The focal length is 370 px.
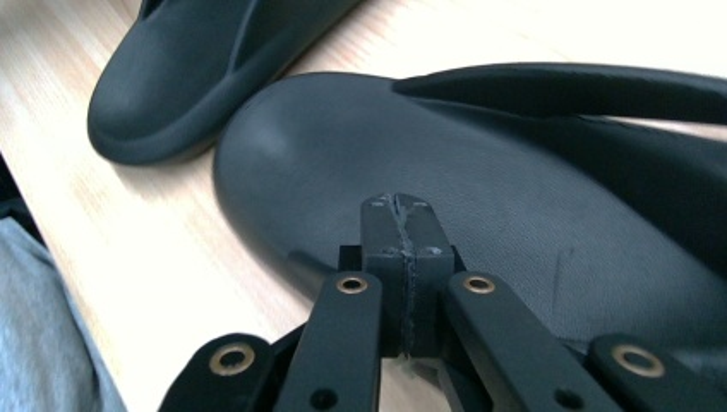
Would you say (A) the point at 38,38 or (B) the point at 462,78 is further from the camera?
(A) the point at 38,38

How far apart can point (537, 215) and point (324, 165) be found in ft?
0.284

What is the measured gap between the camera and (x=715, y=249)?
0.101 m

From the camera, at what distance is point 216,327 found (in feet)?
0.526

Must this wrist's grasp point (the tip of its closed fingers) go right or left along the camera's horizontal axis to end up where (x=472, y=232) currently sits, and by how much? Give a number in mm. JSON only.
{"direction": "right", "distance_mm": 31}

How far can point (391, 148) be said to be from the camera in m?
0.161

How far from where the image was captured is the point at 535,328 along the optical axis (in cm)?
6.0

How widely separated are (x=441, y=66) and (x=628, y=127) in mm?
87

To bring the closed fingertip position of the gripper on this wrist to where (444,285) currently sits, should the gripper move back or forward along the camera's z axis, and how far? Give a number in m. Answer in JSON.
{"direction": "back", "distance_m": 0.033}

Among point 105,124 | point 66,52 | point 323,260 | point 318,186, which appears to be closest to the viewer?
point 323,260

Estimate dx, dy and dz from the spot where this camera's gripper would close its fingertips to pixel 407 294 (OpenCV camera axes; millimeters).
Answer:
(1, 11, -31)

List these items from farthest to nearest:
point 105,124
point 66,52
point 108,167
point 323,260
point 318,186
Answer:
point 66,52 > point 108,167 > point 105,124 > point 318,186 > point 323,260

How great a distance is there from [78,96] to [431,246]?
0.855 ft

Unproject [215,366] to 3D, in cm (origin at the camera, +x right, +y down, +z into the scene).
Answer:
(-2.2, 2.4, 5.6)

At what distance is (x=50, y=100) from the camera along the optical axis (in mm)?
240

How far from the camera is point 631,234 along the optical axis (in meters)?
0.117

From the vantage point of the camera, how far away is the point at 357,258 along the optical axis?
0.091 metres

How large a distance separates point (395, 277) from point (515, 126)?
10.5 cm

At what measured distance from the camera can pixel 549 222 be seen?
129mm

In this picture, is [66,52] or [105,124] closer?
[105,124]

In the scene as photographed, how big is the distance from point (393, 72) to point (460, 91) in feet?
0.129

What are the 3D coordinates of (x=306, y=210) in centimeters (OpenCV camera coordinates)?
(-2.3, 0.1, 15.5)

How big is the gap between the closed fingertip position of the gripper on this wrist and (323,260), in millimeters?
35

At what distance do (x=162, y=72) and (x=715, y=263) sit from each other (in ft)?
0.755

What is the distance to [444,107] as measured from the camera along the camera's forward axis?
167mm

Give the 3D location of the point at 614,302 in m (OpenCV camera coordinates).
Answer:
(0.073, 0.028, 0.106)
